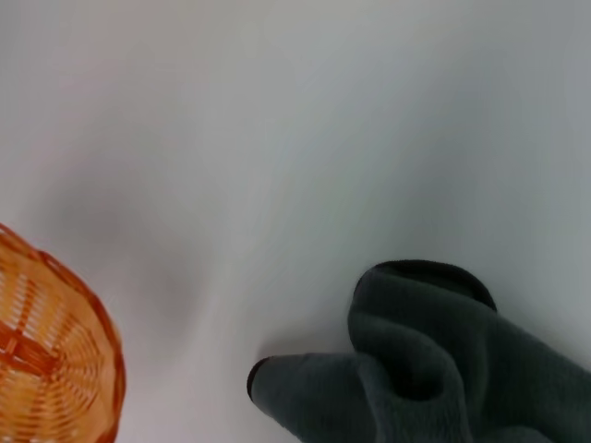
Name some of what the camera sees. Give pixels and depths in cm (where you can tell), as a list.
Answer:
- towel (434, 369): 25.6 cm
- basket (51, 360)

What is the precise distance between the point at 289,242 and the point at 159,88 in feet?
0.480

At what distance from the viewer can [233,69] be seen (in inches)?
15.59

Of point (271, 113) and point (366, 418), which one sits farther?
point (271, 113)

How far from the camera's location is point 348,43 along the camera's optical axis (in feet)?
1.251

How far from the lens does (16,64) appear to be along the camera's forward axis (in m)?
0.434

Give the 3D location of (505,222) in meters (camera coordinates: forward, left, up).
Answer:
(0.339, -0.132, -0.004)

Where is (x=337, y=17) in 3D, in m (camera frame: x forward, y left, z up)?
(0.386, -0.038, 0.134)

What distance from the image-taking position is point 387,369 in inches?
10.71

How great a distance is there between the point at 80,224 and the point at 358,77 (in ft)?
0.706

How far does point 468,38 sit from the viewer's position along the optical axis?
0.365m

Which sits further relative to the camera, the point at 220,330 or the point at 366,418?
the point at 220,330

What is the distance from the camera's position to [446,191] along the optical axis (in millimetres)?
350

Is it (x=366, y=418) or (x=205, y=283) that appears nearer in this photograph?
(x=366, y=418)

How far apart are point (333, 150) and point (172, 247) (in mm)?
125

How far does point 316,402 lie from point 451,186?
0.155 metres

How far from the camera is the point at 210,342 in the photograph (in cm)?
36.5

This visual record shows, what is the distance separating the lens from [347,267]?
13.93 inches
